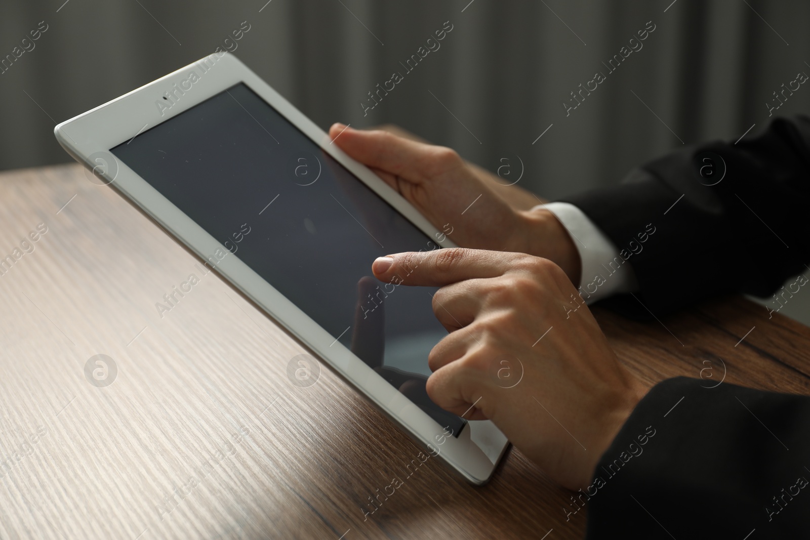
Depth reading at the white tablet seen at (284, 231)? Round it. about 40 centimeters
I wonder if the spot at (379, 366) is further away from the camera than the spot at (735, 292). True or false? false
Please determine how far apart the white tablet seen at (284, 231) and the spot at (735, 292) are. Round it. about 27 centimeters
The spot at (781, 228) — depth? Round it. about 53 centimeters
